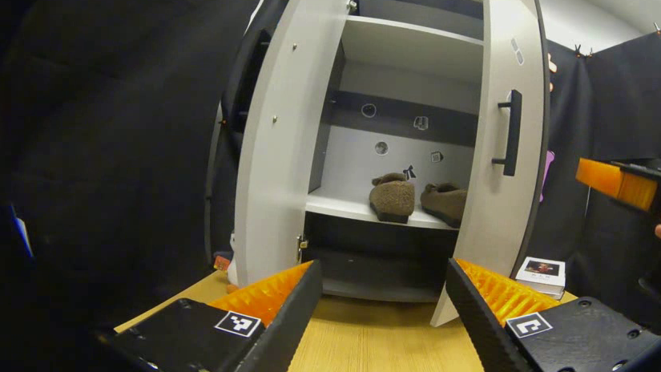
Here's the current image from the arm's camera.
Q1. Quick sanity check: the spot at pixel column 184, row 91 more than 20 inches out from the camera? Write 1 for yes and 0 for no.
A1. 1

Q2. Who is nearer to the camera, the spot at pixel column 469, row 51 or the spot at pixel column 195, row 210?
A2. the spot at pixel column 469, row 51

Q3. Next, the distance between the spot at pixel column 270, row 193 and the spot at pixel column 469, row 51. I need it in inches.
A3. approximately 23.0 inches

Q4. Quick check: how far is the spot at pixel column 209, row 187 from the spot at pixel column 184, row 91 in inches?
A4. approximately 17.0 inches

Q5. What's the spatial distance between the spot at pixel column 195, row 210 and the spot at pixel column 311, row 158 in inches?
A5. approximately 25.2 inches

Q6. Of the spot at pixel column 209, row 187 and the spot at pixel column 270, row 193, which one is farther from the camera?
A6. the spot at pixel column 209, row 187

